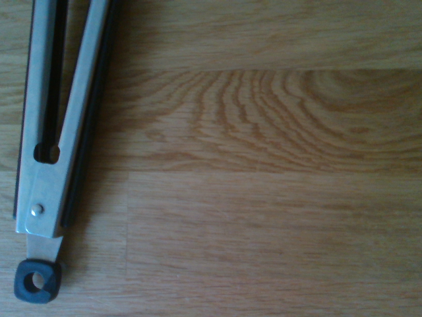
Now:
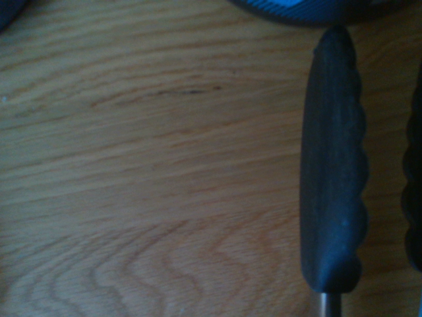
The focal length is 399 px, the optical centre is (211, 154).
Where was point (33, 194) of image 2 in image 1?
out of view
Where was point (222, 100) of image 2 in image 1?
out of view
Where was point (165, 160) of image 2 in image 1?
out of view
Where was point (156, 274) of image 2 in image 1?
out of view
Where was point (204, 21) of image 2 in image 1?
out of view
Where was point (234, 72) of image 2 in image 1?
out of view
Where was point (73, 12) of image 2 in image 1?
out of view
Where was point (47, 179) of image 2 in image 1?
out of view
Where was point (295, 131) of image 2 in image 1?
out of view
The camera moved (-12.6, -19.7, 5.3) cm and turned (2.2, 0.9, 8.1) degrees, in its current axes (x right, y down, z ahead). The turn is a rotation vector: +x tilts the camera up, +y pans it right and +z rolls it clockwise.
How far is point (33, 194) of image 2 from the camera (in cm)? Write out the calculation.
Same point in image 1: out of view, so can't triangulate
Depth by eye: about 16.5 cm
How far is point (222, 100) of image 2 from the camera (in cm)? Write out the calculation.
Same point in image 1: out of view, so can't triangulate
Depth by eye: about 16.3 cm
